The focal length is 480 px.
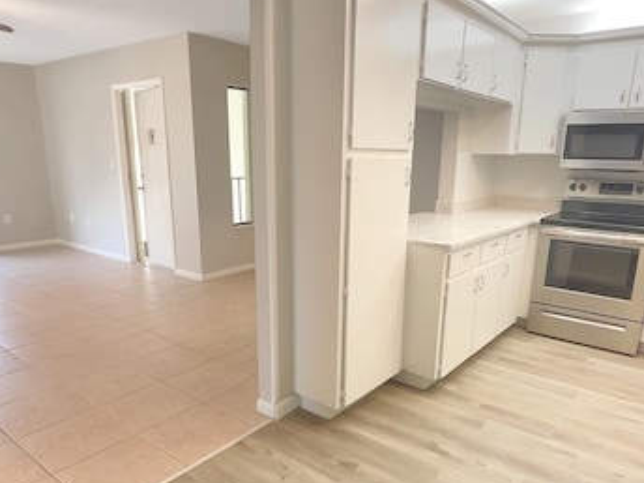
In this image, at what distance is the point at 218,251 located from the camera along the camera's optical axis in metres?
5.52

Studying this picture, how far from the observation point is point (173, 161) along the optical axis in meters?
5.40

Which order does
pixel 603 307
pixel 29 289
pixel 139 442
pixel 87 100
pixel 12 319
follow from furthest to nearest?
pixel 87 100, pixel 29 289, pixel 12 319, pixel 603 307, pixel 139 442

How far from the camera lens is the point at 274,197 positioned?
2.44m

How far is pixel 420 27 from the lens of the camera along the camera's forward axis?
2619mm

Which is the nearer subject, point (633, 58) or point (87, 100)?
point (633, 58)

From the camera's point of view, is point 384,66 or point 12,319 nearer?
point 384,66

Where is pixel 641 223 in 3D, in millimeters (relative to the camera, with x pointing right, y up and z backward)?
(2326, 112, -3493)

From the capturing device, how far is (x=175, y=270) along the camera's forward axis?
568 centimetres

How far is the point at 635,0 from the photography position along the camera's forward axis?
3.70 metres

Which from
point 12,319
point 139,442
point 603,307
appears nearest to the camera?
point 139,442

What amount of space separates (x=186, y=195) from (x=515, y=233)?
136 inches

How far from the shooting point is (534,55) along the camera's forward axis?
3.85 m

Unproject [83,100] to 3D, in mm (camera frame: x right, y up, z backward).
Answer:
(-2997, 1736, -6300)

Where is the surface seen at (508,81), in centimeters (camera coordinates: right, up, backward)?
(139, 117, -368)

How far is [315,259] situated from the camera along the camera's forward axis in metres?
2.45

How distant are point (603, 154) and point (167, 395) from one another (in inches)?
140

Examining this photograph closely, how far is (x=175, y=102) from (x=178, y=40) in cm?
59

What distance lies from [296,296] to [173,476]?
1.05 meters

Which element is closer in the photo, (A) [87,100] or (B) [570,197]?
(B) [570,197]

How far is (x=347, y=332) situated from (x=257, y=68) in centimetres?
136

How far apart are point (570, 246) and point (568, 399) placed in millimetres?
1250

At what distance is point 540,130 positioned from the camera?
3913 mm
